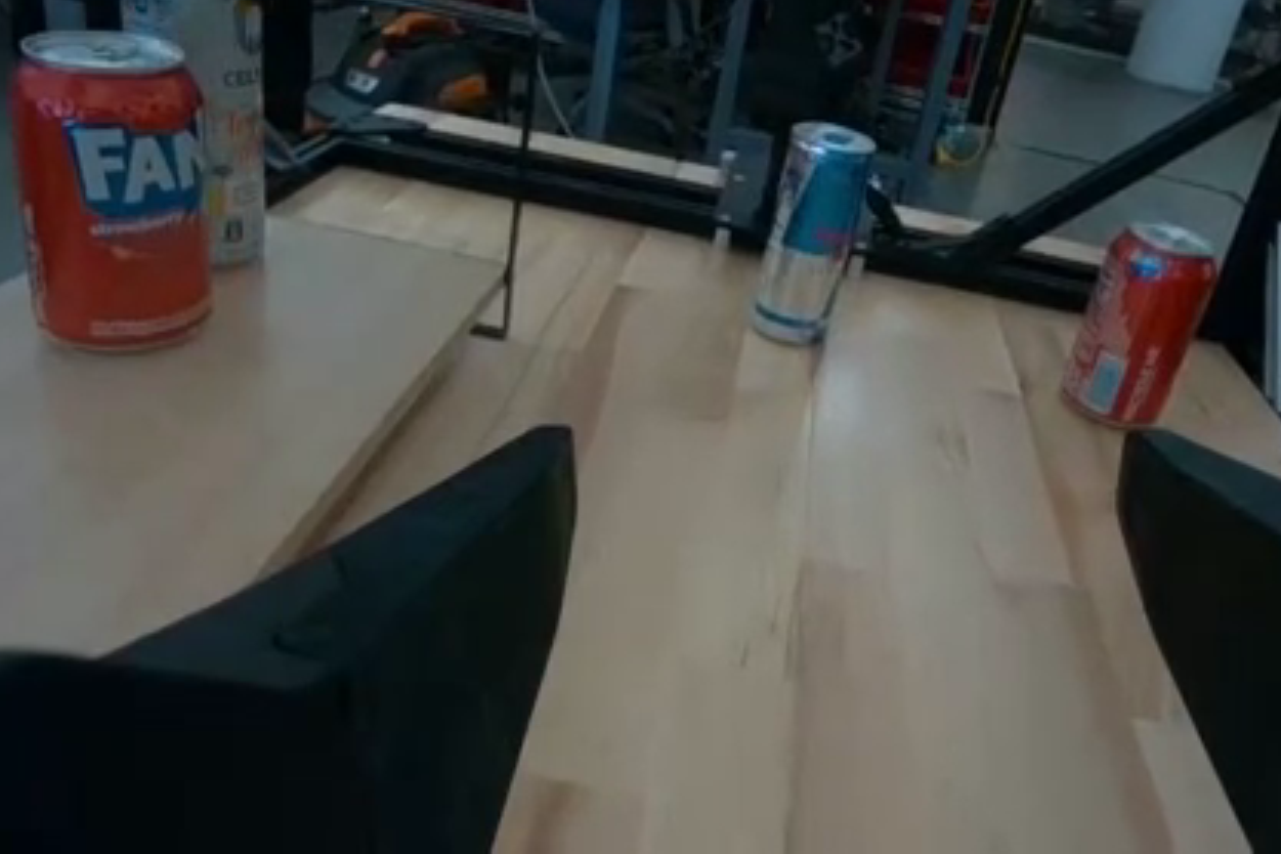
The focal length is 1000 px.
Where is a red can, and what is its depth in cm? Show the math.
Location: (102, 90)
Edge pixels: (99, 31), (125, 350)
Size in the image = √((125 − 99)² + (350 − 31)²) = 320 px
Real size ≈ 12.8 cm
Distance from the camera = focal length × real size ÷ size in the image = 1000 × 12.8 ÷ 320 = 40.0 cm
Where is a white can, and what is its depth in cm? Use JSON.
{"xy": [210, 23], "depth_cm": 44.5}
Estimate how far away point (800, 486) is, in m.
0.51
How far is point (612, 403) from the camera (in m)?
0.54
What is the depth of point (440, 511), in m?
0.08
